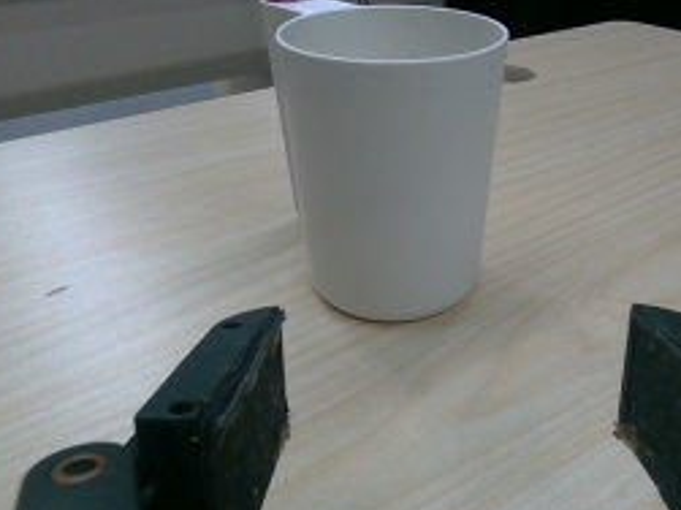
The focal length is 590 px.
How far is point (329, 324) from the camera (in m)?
0.224
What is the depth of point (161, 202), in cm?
30.6
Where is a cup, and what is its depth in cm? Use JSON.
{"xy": [389, 155], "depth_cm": 18.0}
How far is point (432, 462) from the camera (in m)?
0.172
